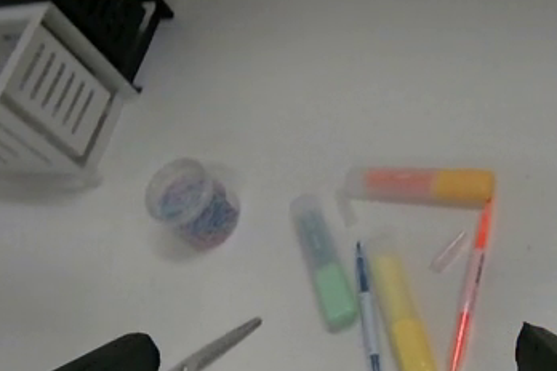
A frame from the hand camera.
fingertip plane to the thin red pen @ x=476, y=264: 8.0 inches
the blue pen @ x=370, y=328 side relative to gripper (left/right): Right
the blue pen @ x=370, y=328 distance along gripper axis: 6.8 inches
Euclidean distance to the scissors @ x=202, y=357 from fingertips: 14.4 inches
